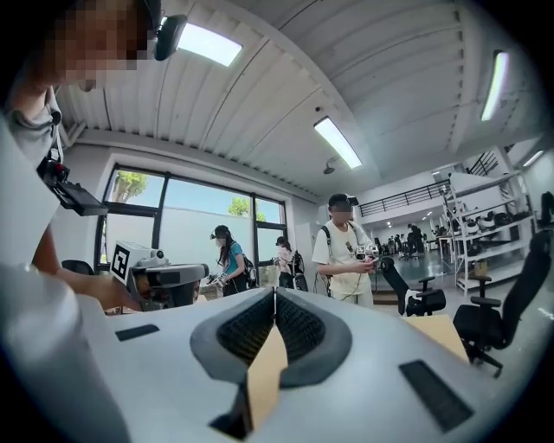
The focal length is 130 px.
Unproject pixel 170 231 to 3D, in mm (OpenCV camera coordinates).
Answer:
(-1682, 117, 1787)

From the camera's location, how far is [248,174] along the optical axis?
2.411 m

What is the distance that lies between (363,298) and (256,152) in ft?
8.059

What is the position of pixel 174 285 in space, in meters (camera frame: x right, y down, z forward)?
(-0.172, 0.105, 0.179)

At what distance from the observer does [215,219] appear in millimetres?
2341

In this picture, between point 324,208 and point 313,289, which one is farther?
point 324,208

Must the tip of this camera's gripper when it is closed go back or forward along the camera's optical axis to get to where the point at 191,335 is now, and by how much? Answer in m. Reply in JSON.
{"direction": "back", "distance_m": 0.060}

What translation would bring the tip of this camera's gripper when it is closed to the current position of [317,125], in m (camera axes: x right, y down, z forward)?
(0.473, -1.154, 1.125)

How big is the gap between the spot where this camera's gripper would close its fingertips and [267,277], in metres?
2.895

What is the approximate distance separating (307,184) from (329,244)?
2.542 meters

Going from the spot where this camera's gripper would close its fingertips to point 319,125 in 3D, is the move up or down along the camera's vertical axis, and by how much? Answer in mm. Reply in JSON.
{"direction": "up", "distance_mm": 1155}

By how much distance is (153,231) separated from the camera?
5.120 ft

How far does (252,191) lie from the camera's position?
112.90 inches

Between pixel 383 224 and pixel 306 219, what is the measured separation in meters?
6.204

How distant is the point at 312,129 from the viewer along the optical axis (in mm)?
1648

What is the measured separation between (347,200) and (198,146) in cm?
225.9

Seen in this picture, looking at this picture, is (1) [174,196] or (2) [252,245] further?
(2) [252,245]

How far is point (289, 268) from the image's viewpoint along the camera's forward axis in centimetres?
227.0

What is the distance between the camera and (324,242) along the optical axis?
104.6 cm

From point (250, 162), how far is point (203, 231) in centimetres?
154.0

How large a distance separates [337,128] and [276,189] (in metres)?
1.890

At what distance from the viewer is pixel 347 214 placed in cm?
99.2

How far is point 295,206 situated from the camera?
3332 mm

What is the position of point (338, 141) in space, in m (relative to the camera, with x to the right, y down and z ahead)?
(0.806, -1.070, 1.439)

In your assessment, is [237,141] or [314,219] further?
[314,219]

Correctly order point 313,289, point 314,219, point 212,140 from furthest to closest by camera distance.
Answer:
point 314,219
point 313,289
point 212,140

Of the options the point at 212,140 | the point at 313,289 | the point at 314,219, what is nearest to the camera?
the point at 212,140
